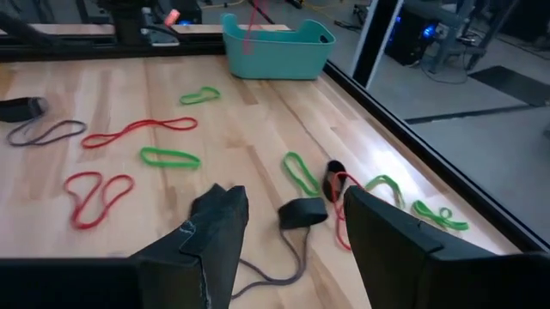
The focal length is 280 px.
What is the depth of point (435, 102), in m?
2.344
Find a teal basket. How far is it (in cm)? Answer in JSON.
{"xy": [285, 55], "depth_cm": 48.9}
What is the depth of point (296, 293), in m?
0.238
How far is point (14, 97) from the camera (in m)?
0.390
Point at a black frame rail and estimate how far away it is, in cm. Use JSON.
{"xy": [82, 47], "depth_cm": 49.0}
